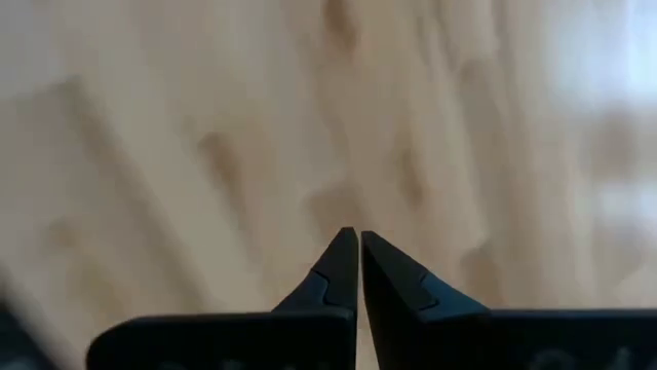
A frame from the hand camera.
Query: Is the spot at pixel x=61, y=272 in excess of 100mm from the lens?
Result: yes
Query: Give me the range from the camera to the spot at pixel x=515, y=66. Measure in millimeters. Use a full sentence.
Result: In this image, the depth of the spot at pixel x=515, y=66 is roughly 248mm.
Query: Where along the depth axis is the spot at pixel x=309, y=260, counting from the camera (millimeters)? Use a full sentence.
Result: Judging by eye, the spot at pixel x=309, y=260 is 241mm from the camera.
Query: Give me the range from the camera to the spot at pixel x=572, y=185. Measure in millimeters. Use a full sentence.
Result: In this image, the depth of the spot at pixel x=572, y=185 is roughly 285mm.
